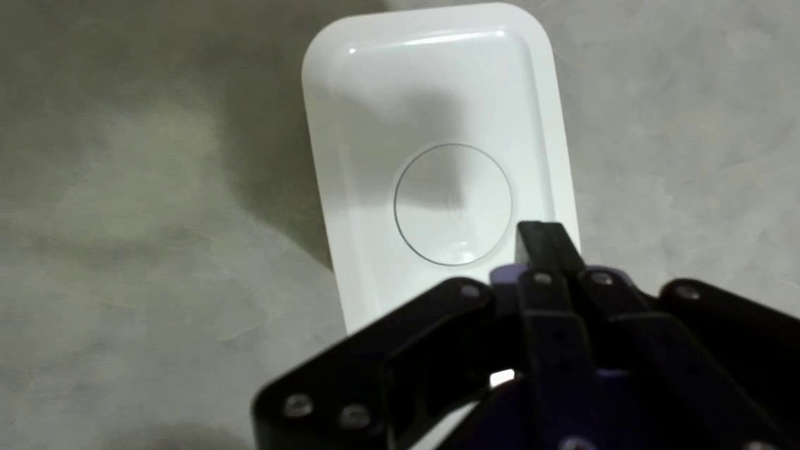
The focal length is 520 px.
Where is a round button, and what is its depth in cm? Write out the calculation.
Location: (452, 203)
Endpoints: (443, 144), (463, 265)
Apparent size = √((463 − 443)² + (265 − 144)²) = 123 px
Physical size ≈ 5.0 cm
Depth = focal length × physical size ÷ apparent size = 520 × 5.0 ÷ 123 = 21.1 cm
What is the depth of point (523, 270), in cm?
13.8
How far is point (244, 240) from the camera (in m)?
0.348
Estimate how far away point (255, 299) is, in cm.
35.2
